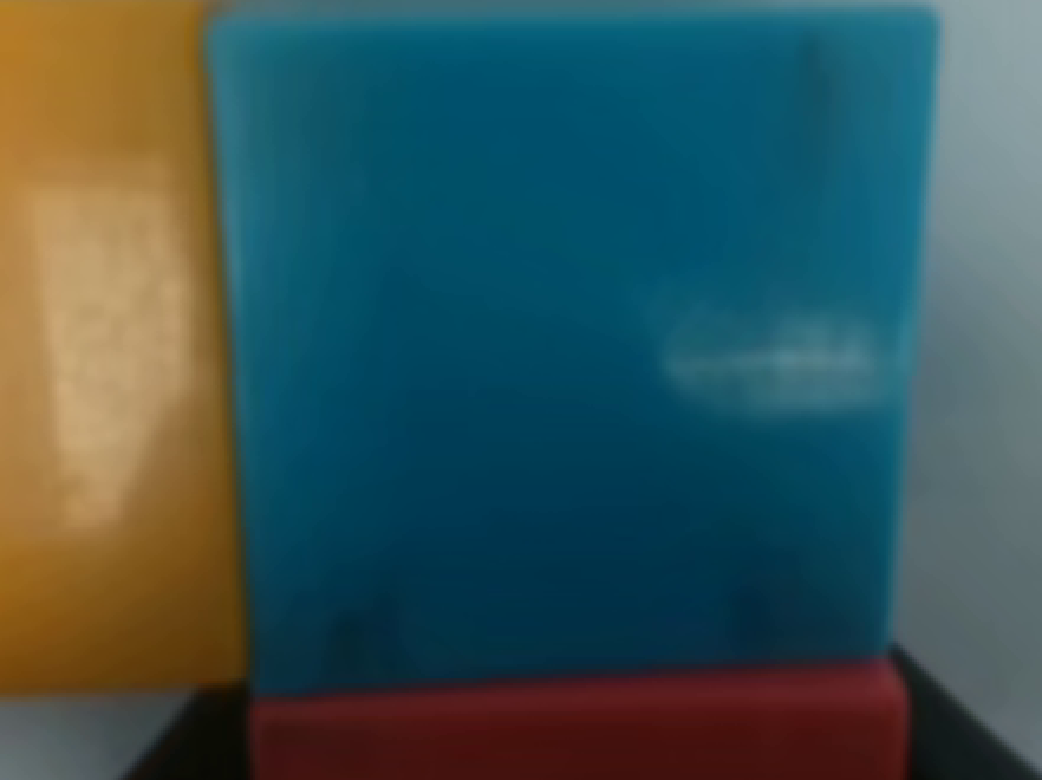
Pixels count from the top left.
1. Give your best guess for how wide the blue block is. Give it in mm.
41 mm
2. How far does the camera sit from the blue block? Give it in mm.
86 mm
